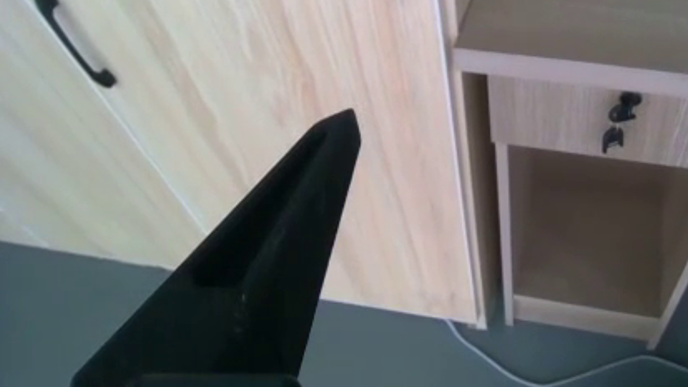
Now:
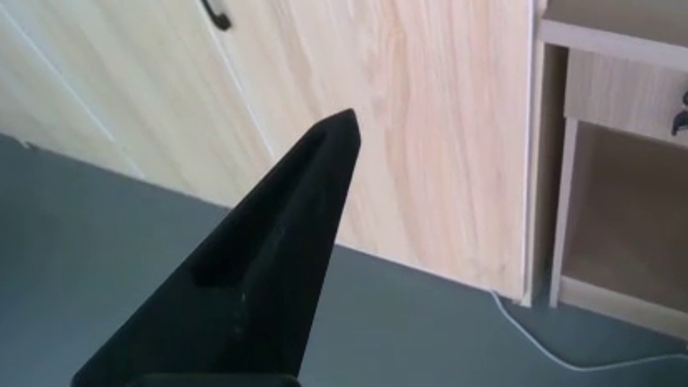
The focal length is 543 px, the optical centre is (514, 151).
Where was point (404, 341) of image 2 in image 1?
[358, 384]
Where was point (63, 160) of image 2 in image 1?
out of view
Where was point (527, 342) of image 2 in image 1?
[487, 367]
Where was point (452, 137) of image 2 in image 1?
[379, 173]
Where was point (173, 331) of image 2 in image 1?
on the gripper
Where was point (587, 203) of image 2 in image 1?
[532, 216]
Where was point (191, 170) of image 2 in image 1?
[101, 233]
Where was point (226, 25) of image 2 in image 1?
[111, 82]
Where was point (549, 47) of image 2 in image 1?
[466, 75]
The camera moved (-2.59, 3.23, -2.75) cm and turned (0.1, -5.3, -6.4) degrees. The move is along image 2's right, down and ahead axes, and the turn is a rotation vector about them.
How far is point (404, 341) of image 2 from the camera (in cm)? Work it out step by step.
Match in image 1: (358, 384)
Lens distortion: small
With the camera's turn undone = (358, 384) rotated by (-0.1, 5.3, 6.4) degrees = (387, 364)
Shift in y = 364 − 341 = 23 px
Pixels from centre = 364 − 151 = 213 px
Depth = (focal length × move down − pixels from centre × move ahead) ÷ shift = (543 × 3.23 − 213 × (-2.75)) ÷ 23 = (1753.89 − (-585.75)) ÷ 23 = 2339.64 ÷ 23 = 101.7 cm
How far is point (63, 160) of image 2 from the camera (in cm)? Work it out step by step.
Match in image 1: out of view, so can't triangulate
Depth by eye ≈ 124.1 cm
